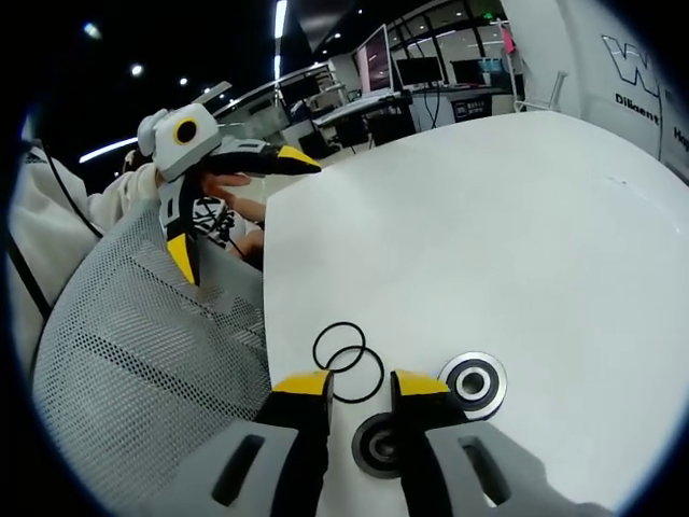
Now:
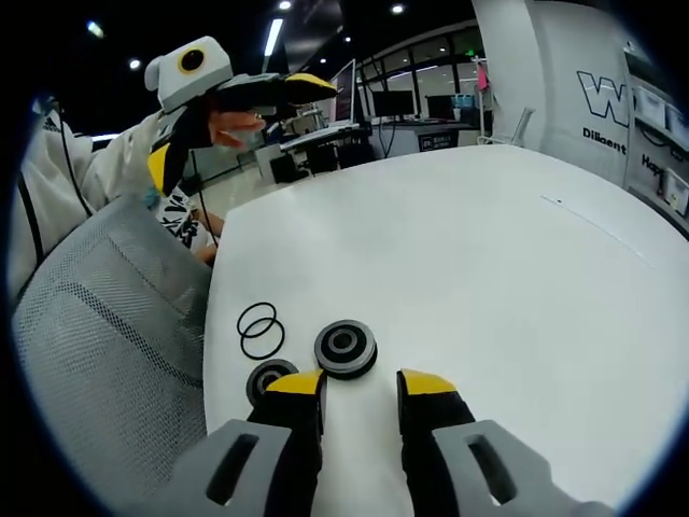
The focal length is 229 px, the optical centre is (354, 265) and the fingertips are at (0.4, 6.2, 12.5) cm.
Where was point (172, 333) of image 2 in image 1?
[227, 363]
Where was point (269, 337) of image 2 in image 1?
[364, 372]
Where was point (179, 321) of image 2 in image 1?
[232, 345]
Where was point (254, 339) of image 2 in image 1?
[344, 374]
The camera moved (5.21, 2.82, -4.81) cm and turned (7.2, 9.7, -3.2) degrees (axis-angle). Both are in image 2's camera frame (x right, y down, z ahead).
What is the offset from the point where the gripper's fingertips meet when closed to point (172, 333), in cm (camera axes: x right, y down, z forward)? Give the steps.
Same point in image 1: (227, 363)
Lens distortion: large, but it mostly cancels out here
With the camera's turn undone = (227, 363) rotated by (-7.2, -9.7, 3.2) degrees = (151, 405)
Parallax in y = 405 - 333 = 72 px
Pixels from centre = 405 - 265 = 140 px
Depth = (focal length · move down - pixels from centre · move ahead) / parallax = (229 · 2.82 - 140 · (-4.81)) / 72 = (645.78 - (-673.4)) / 72 = 1319.18 / 72 = 18.3 cm
Right of the camera ≈ -19.8 cm
Down from the camera ≈ 7.4 cm
Offset = (right, down, depth) - fingertips = (-19.8, 7.4, 18.3) - (0.4, 6.2, 12.5) = (-20.2, 1.2, 5.8) cm
Between the fingers? no
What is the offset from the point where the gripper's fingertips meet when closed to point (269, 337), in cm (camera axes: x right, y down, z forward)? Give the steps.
Same point in image 1: (364, 372)
Lens distortion: small
With the camera's turn undone = (364, 372) rotated by (-7.2, -9.7, 3.2) degrees = (317, 410)
Parallax in y = 410 - 337 = 73 px
Pixels from centre = 410 - 265 = 145 px
Depth = (focal length · move down - pixels from centre · move ahead) / parallax = (229 · 2.82 - 145 · (-4.81)) / 73 = (645.78 - (-697.45)) / 73 = 1343.23 / 73 = 18.4 cm
Right of the camera ≈ -7.4 cm
Down from the camera ≈ 6.3 cm
Offset = (right, down, depth) - fingertips = (-7.4, 6.3, 18.4) - (0.4, 6.2, 12.5) = (-7.8, 0.1, 5.9) cm
Between the fingers? no
